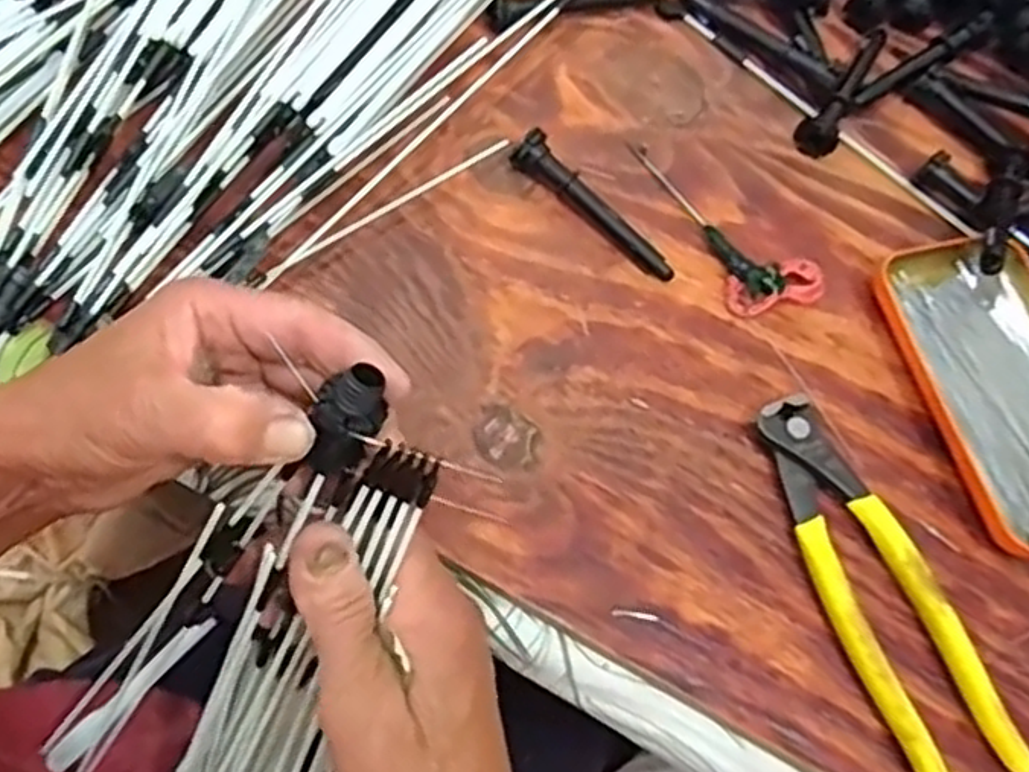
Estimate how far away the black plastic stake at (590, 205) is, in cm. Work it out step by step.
Edge pixels: (523, 137), (667, 282)
Real size ≈ 9.5 cm
Size in pixels = sqrt((667 - 523)^2 + (282 - 137)^2) = 204 px
Focal length ≈ 950 px
Depth = focal length * real size / size in pixels = 950 * 9.5 / 204 = 44.2 cm
